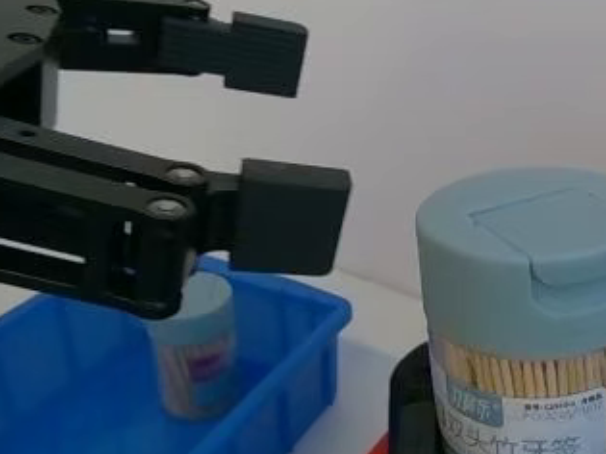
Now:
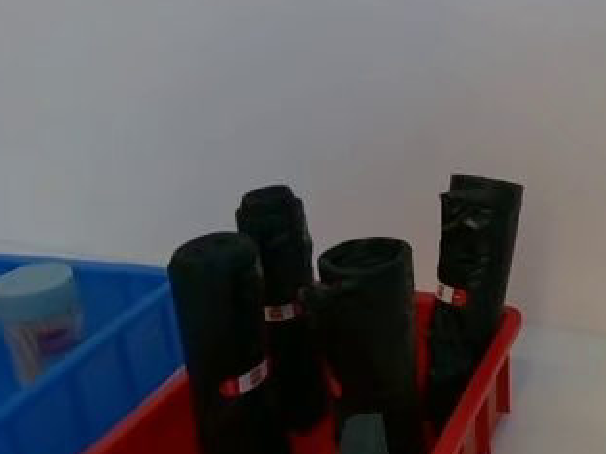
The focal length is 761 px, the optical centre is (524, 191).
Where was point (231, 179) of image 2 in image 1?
[398, 181]
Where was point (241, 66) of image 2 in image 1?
[432, 61]
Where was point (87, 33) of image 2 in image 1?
out of view
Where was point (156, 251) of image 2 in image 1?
hidden
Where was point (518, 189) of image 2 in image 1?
out of view
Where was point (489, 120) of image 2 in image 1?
out of view
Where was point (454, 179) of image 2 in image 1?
out of view
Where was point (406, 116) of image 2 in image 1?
out of view
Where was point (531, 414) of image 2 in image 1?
out of view
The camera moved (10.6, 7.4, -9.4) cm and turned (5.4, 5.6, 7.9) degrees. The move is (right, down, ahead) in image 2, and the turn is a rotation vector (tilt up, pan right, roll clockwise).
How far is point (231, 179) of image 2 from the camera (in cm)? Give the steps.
Match in image 1: (398, 181)
Lens distortion: small
With the camera's turn undone = (398, 181) rotated by (-5.4, -5.6, -7.9) degrees = (324, 276)
Parallax in y = 276 - 179 = 97 px
Pixels from centre = 276 - 191 = 85 px
Depth = (focal length * move down - pixels from centre * move ahead) / parallax = (761 * 7.4 - 85 * (-9.4)) / 97 = (5631.4 - (-799)) / 97 = 6430.4 / 97 = 66.3 cm
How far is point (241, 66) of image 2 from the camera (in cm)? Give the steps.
Match in image 1: (432, 61)
Lens distortion: small
With the camera's turn undone = (432, 61) rotated by (-5.4, -5.6, -7.9) degrees = (345, 151)
Parallax in x = 345 - 241 = 104 px
Pixels from centre = 345 - 524 = -179 px
Depth = (focal length * move right - pixels from centre * move ahead) / parallax = (761 * 10.6 - (-179) * (-9.4)) / 104 = (8066.6 - 1682.6) / 104 = 6384 / 104 = 61.4 cm
